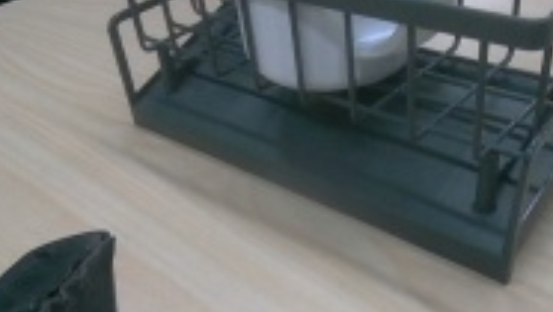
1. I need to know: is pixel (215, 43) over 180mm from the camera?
Yes
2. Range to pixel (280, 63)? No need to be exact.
28cm
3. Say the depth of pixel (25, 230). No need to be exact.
31cm
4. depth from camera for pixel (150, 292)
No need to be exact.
26cm
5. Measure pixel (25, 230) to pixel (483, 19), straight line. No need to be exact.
22cm
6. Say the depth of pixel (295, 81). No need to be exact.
28cm
